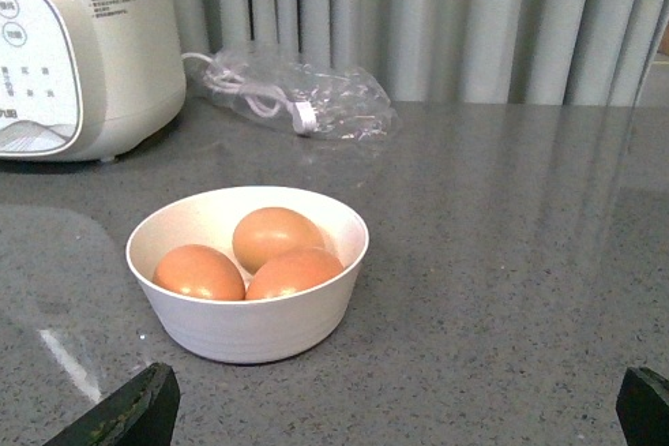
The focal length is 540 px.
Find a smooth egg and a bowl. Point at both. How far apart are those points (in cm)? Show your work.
Smooth egg: at (196, 272), depth ≈ 25.4 cm
Bowl: at (275, 328), depth ≈ 23.6 cm
Difference across the image ≈ 4.6 cm
Depth difference = 25.4 - 23.6 = 1.8 cm
Total distance = √(difference across the image² + depth difference²) = √(4.6² + 1.8²) = 4.9 cm
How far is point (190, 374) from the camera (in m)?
0.254
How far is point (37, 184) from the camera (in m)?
0.439
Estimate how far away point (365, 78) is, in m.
0.562
